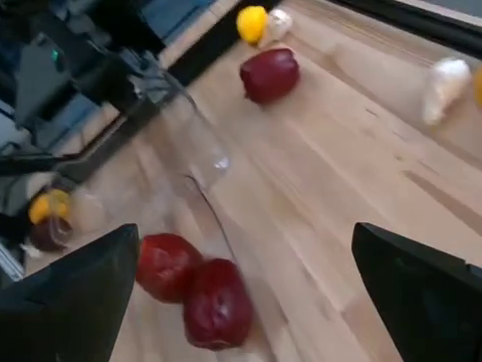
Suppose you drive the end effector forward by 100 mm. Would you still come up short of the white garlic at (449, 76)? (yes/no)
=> yes
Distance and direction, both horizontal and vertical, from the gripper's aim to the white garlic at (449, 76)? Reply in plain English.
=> To aim the arm at the white garlic at (449, 76), jog it 208 mm to the right and 41 mm up.
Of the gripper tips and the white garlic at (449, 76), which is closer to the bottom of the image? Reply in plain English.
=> The gripper tips are nearer the bottom of the image than the white garlic at (449, 76).
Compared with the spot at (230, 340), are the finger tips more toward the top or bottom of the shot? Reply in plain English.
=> The finger tips are nearer the top of the shot than the spot at (230, 340).
